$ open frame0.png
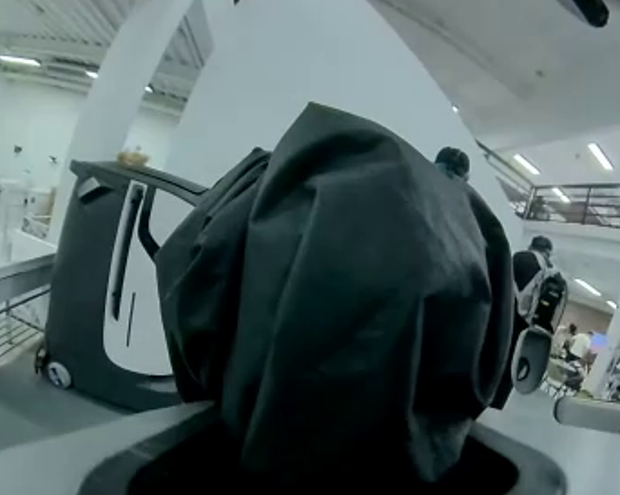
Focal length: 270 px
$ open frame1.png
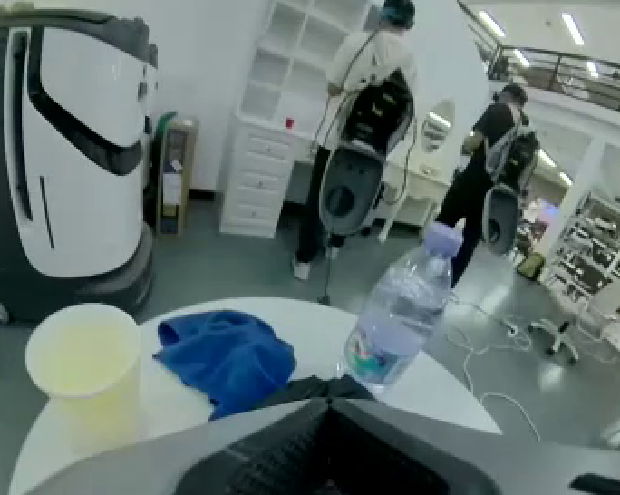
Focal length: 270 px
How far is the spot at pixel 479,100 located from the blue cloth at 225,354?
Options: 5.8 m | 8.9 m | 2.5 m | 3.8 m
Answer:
3.8 m
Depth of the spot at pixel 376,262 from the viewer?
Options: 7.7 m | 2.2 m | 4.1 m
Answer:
2.2 m
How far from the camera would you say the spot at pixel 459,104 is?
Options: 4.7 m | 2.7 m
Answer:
2.7 m
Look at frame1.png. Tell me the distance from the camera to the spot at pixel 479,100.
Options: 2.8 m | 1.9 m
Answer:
2.8 m
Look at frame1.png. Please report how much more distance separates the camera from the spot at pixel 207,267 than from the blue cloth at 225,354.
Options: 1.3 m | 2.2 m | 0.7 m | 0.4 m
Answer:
1.3 m
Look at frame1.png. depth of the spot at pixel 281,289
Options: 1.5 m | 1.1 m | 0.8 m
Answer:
1.5 m
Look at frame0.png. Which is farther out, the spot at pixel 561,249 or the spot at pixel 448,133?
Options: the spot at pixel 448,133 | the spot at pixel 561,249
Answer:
the spot at pixel 561,249
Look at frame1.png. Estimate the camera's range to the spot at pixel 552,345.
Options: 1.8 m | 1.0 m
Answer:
1.8 m
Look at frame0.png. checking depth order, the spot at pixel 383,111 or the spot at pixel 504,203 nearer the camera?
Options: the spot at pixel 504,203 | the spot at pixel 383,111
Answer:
the spot at pixel 383,111
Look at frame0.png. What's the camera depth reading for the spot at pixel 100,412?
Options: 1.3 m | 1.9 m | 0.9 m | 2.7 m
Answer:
0.9 m
